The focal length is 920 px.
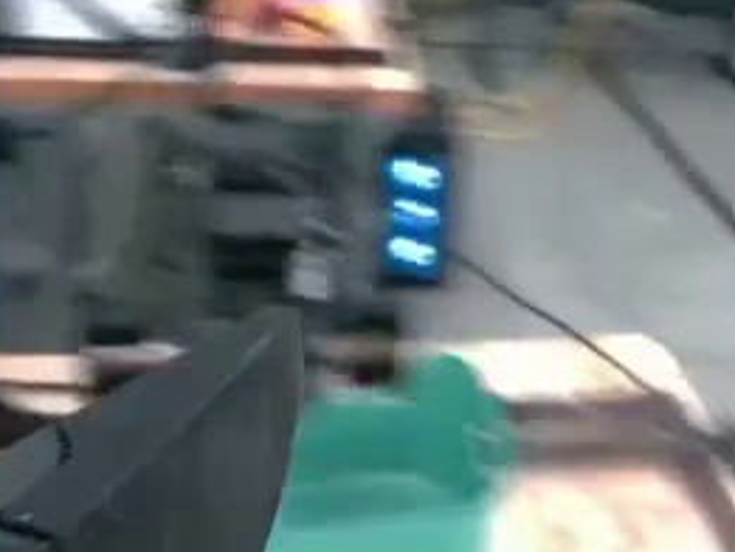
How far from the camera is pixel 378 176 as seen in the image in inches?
96.45

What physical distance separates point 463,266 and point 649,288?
1.910 ft

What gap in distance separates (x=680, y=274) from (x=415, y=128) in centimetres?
105.1

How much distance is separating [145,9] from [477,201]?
1.714 metres

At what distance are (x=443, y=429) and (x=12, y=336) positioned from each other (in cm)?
156.7

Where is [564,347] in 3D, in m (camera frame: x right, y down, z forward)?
(0.206, 0.074, 0.938)

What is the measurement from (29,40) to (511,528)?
4.712 ft

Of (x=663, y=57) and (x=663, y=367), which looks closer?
(x=663, y=367)

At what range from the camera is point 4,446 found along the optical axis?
0.786 metres

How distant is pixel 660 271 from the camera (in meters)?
2.861

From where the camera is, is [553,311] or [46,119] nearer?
[46,119]

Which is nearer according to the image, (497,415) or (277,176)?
(277,176)

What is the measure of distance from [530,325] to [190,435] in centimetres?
250.4

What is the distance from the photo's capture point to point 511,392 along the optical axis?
87.2 centimetres

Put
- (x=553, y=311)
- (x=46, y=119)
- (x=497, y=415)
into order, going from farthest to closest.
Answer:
(x=553, y=311), (x=46, y=119), (x=497, y=415)

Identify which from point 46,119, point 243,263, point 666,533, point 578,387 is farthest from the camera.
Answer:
point 46,119

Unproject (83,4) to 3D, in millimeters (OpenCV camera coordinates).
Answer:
(-517, -504, 1740)

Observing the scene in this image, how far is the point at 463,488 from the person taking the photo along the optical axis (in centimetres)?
68.8

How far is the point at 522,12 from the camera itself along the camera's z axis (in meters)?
4.616

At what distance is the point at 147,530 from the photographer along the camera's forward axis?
0.074 meters

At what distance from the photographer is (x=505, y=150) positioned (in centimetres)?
374.2

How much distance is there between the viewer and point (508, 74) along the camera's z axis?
4.546 meters

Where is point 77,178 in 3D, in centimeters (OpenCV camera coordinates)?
(-53.3, -18.6, 179.5)
